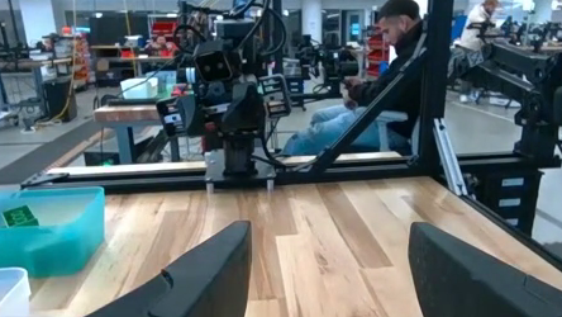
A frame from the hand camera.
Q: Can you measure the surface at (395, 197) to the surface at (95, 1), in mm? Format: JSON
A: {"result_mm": 4370}
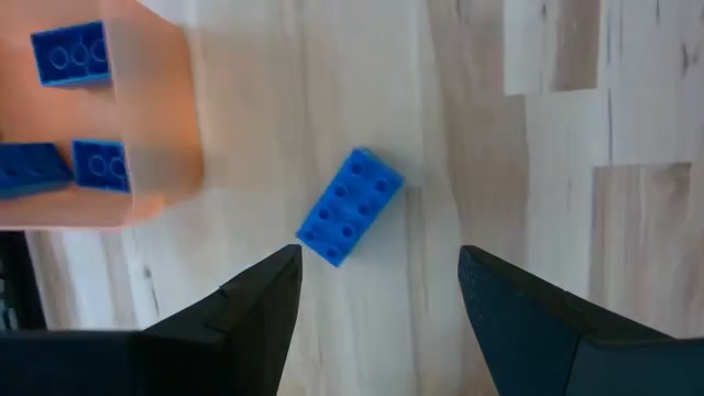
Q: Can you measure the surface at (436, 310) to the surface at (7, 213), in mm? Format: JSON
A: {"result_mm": 284}
